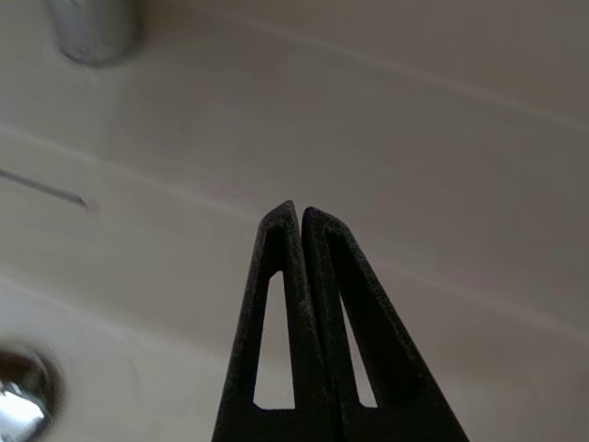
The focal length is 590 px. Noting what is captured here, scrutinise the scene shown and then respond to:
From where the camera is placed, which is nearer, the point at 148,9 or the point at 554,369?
the point at 554,369

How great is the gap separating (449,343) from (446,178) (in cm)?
9.6

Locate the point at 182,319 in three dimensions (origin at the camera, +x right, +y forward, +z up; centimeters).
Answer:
(-6.6, 34.2, -5.8)

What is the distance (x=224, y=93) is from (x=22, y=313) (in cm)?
18.2

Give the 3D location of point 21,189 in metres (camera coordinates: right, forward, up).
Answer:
(-0.173, 0.362, 0.020)

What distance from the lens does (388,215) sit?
331 mm

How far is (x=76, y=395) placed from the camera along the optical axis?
32.2 centimetres

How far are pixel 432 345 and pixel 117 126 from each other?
0.224 meters

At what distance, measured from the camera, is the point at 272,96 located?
36.5 cm

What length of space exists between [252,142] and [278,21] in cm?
8.9

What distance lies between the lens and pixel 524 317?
0.310 metres

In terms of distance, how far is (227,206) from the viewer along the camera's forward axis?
1.108 feet

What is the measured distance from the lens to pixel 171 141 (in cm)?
35.1

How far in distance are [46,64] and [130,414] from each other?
0.734ft

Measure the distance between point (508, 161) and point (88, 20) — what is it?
26.1 cm

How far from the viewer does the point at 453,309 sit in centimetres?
31.3

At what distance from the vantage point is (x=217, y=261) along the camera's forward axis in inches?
13.37

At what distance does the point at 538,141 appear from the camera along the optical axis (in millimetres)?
358

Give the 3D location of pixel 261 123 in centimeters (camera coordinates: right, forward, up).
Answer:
(-2.0, 35.6, 5.8)
